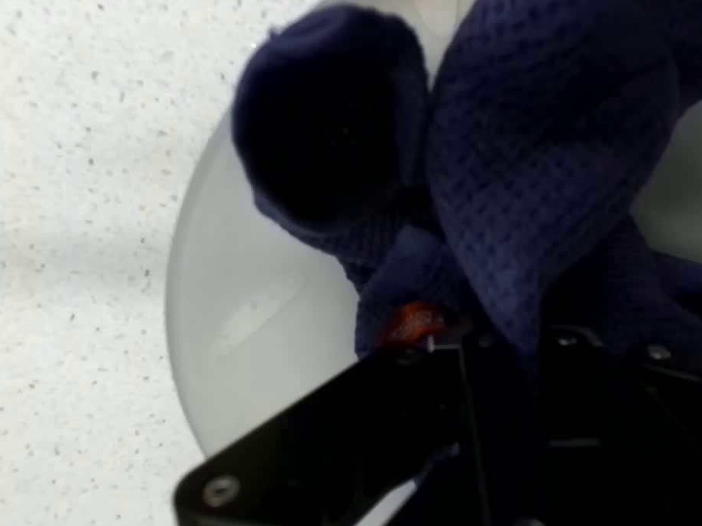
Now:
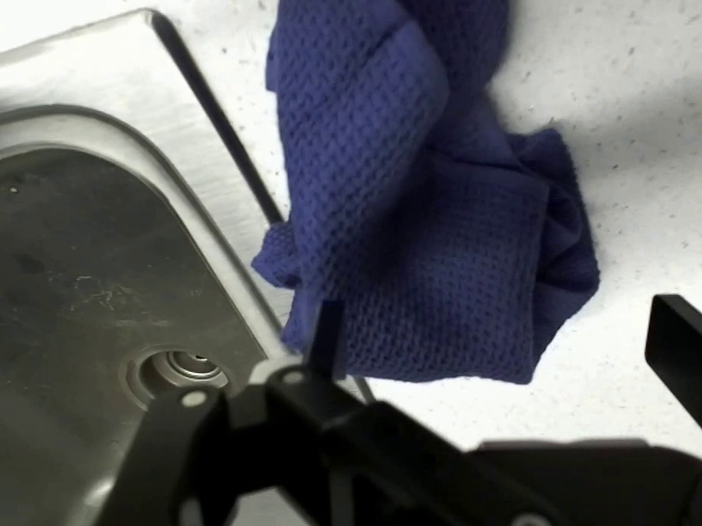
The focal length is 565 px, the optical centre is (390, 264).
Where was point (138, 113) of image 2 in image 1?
out of view
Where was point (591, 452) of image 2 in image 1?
on the gripper
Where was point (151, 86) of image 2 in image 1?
out of view
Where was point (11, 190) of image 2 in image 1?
out of view
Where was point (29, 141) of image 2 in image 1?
out of view
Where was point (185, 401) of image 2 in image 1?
on the gripper
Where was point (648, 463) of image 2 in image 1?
on the gripper
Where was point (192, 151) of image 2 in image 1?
out of view
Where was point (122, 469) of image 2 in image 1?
on the gripper
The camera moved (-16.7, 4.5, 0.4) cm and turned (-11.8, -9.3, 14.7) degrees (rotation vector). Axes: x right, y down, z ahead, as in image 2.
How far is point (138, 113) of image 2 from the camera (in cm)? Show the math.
Same point in image 1: out of view, so can't triangulate
Depth by eye ≈ 24.4 cm
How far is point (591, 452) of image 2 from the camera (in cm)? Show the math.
Same point in image 1: it moves with the camera, so can't triangulate
Depth by eye ≈ 9.7 cm
